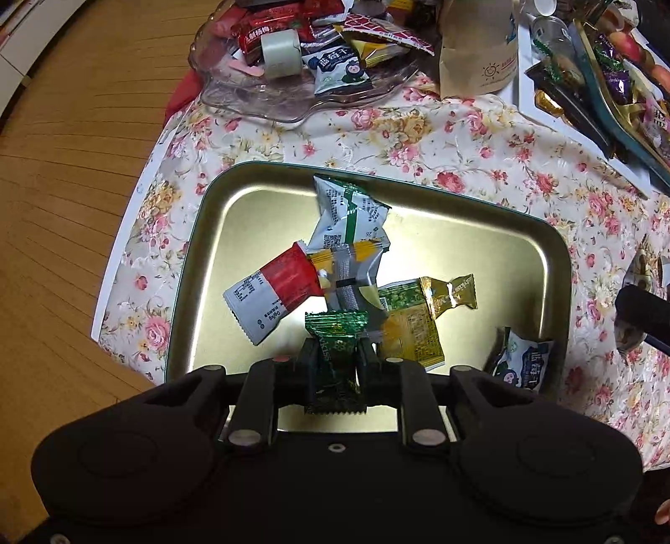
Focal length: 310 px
Q: From where the camera stands, is the green candy located at (335, 334) or the tray located at (557, 268) closer?
A: The green candy
Q: How long would a straight line from the tray located at (557, 268) to the green candy located at (335, 334) be? Measure in centimetres. A rough figure will do.
A: About 21 centimeters
Q: distance camera the spot at pixel (370, 154)
Measure in centimetres. A rough figure will do.
A: About 25 centimeters
Q: The spot at pixel (88, 148) and the spot at pixel (238, 72): distance? Measure in centimetres. A rough figure will do.
A: About 68 centimeters
Q: distance from camera to the spot at pixel (355, 284)? Measure in centimetres. A rough figure will do.
A: About 21 centimeters
Q: Quick one: depth of the spot at pixel (416, 424)? Measure in centimetres. A rough figure will do.
A: About 6 centimeters
Q: Between the spot at pixel (416, 424) and the spot at pixel (157, 226), what's the distance? Measure in centimetres. A rough figure will do.
A: About 25 centimeters
